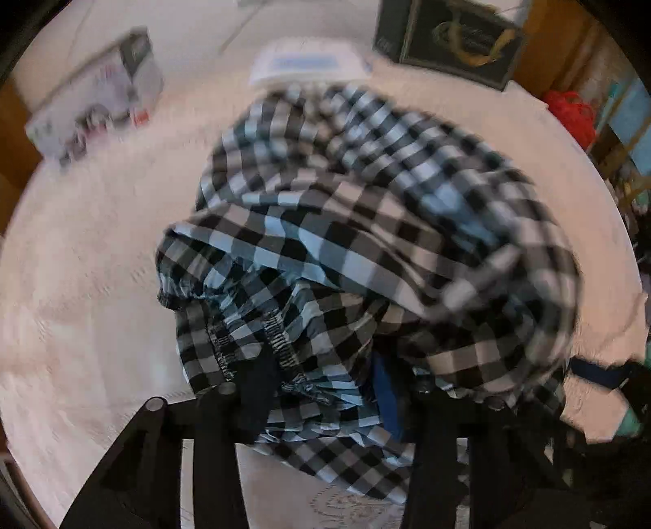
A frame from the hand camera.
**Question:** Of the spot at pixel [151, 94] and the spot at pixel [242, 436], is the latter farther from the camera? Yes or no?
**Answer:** no

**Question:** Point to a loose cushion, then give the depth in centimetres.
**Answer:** I can't find the loose cushion in this picture.

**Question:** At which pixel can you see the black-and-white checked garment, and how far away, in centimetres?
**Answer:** [366, 227], 9.4 cm

